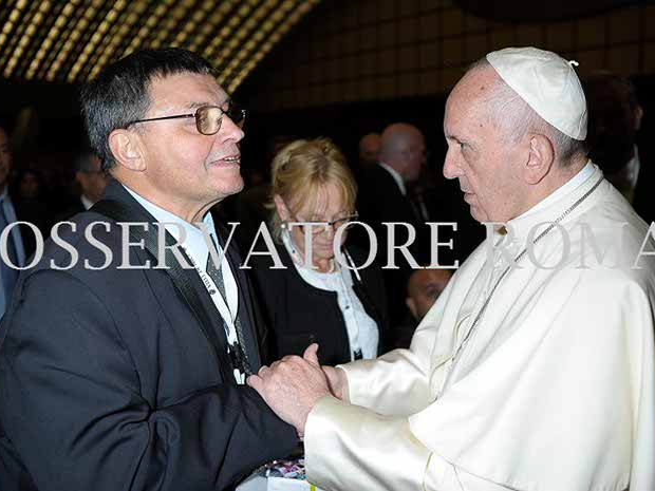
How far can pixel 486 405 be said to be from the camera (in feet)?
6.20

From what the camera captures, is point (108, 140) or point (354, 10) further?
point (354, 10)

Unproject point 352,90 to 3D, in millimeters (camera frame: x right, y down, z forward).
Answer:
(832, -5206, 23115)

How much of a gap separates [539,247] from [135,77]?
133 centimetres

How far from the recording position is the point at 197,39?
1162 inches

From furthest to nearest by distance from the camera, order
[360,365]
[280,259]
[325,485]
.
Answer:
[280,259] > [360,365] > [325,485]

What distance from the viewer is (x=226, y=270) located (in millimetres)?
2330

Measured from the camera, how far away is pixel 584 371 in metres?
1.81

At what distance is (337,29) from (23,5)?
35.0ft

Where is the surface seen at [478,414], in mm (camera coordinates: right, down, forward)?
(412, 463, 1889)

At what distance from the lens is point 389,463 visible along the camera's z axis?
1.94m

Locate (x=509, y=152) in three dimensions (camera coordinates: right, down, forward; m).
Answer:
(0.54, -0.28, 2.06)

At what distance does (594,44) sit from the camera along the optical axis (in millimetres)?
17244

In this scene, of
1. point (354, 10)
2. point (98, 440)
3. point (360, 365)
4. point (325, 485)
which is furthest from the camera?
point (354, 10)

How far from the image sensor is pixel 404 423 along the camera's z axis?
2009 mm

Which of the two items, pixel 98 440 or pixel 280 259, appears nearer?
pixel 98 440

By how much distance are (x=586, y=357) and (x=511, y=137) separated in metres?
0.68

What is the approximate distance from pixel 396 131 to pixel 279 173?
2996 millimetres

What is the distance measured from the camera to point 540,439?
1819 millimetres

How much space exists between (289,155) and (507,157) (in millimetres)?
1596

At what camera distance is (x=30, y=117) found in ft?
37.2

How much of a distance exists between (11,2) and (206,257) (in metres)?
25.0

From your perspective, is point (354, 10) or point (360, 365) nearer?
point (360, 365)
